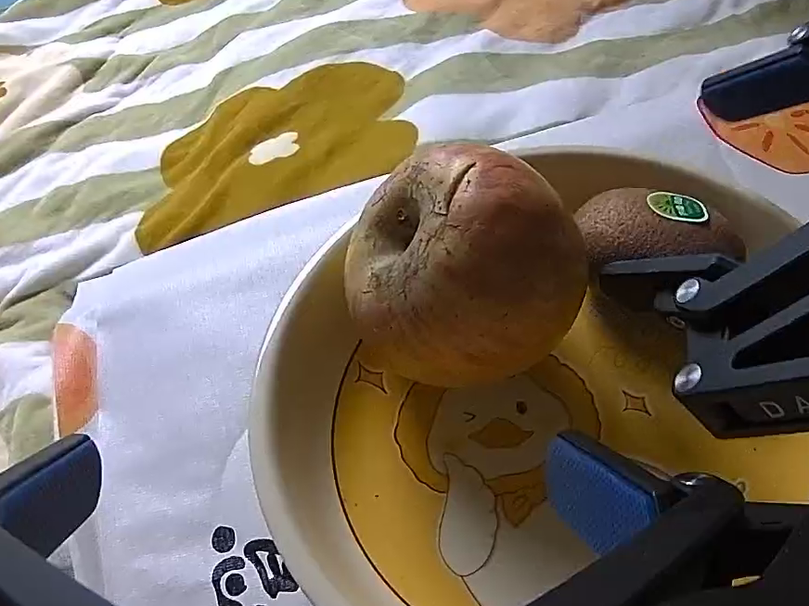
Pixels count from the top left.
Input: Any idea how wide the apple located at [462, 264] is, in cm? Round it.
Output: 7 cm.
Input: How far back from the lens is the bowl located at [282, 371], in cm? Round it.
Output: 20 cm.
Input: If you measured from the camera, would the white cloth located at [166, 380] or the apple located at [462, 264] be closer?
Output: The apple.
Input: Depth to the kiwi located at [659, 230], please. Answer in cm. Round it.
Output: 19 cm.
